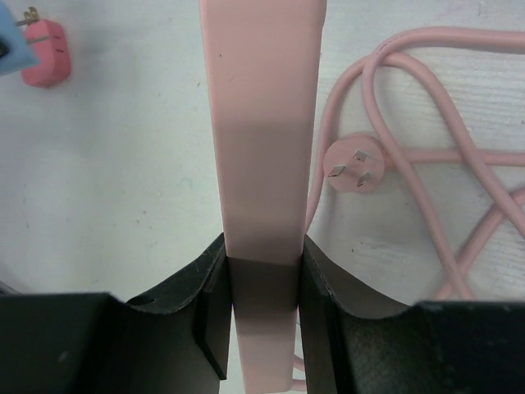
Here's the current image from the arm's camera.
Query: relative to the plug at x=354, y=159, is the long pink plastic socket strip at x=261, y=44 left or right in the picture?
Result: Left.
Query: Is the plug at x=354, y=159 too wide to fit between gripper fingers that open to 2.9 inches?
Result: No.
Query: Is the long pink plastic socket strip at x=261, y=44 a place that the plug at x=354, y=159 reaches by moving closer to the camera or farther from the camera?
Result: Closer.
